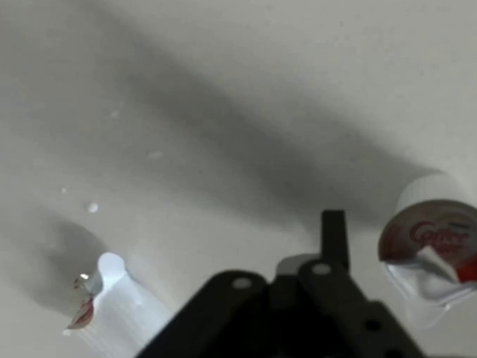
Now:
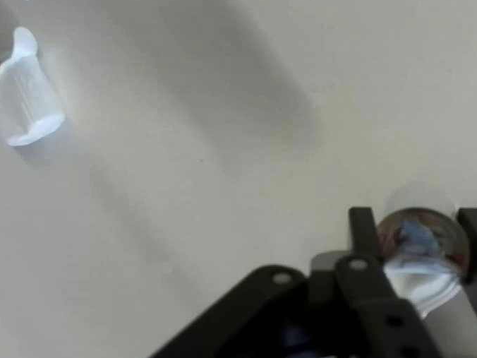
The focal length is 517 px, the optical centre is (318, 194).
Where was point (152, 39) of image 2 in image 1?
[247, 217]
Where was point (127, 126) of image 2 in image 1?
hidden
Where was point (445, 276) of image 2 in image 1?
moved
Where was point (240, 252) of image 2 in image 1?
out of view
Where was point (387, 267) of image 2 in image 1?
moved
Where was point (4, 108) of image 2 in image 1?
[111, 338]
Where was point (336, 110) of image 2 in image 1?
out of view
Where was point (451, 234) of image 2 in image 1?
on the gripper
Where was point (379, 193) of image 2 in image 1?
out of view
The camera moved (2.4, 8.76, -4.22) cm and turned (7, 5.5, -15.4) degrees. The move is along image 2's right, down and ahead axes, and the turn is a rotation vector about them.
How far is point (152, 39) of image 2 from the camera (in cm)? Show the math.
Same point in image 1: (247, 217)
Lens distortion: small
With the camera's turn undone = (247, 217) rotated by (-7, -5.5, 15.4) degrees = (183, 254)
Shift in y = 254 - 39 = 215 px
Pixels from centre = 254 - 194 = 60 px
Depth = (focal length * move down - pixels from centre * move ahead) / shift = (517 * 8.76 - 60 * (-4.22)) / 215 = (4528.92 - (-253.2)) / 215 = 4782.12 / 215 = 22.2 cm
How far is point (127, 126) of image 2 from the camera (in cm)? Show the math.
Same point in image 1: hidden, so can't triangulate
Depth by eye ~ 23.6 cm
